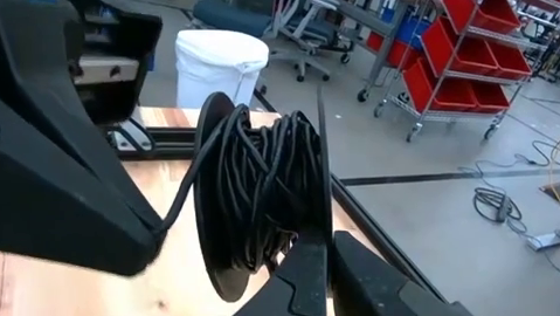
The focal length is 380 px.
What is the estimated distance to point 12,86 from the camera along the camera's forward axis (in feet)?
0.281

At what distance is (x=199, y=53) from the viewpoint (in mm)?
1654

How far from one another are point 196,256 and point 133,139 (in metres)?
0.232

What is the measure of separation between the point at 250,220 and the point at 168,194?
1.483ft

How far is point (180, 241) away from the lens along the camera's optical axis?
474 mm

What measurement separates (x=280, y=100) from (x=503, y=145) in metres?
2.279

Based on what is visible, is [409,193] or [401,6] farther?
[401,6]

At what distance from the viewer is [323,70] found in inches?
149.60

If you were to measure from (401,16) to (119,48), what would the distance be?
3.506 meters

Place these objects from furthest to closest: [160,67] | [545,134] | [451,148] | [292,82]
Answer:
[545,134], [292,82], [451,148], [160,67]

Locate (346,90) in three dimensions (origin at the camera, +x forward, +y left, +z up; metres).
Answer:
(3.719, -0.655, 0.654)

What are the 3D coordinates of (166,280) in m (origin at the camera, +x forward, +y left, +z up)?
(0.421, 0.127, -0.138)

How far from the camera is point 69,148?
79 mm

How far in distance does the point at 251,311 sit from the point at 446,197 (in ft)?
8.673

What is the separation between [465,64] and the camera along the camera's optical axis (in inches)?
113.47

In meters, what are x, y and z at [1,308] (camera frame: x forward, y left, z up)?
(0.348, 0.258, -0.140)

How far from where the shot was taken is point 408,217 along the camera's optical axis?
2.130 meters

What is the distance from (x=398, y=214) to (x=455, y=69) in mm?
1428

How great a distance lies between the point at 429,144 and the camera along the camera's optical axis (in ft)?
10.277

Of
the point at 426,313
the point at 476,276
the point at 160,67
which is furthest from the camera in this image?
the point at 160,67

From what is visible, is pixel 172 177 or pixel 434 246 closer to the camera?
pixel 172 177

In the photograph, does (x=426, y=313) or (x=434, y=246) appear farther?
(x=434, y=246)

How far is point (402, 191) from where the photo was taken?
235.4 centimetres
